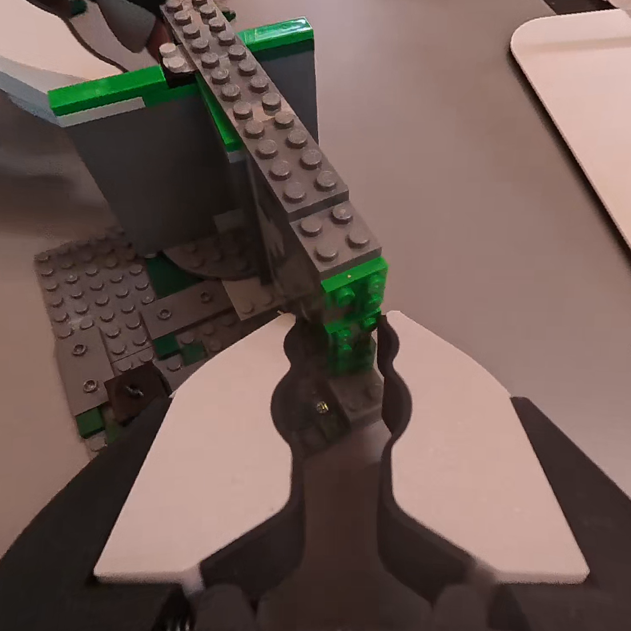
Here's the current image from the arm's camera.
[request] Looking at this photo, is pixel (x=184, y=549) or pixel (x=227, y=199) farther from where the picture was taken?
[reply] pixel (x=227, y=199)
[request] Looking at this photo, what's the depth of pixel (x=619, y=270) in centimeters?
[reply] 18.7 cm
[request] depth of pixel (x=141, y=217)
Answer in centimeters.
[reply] 17.3 cm
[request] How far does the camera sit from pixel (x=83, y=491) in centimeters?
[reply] 7.5 cm
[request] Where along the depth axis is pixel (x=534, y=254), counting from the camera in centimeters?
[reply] 19.3 cm
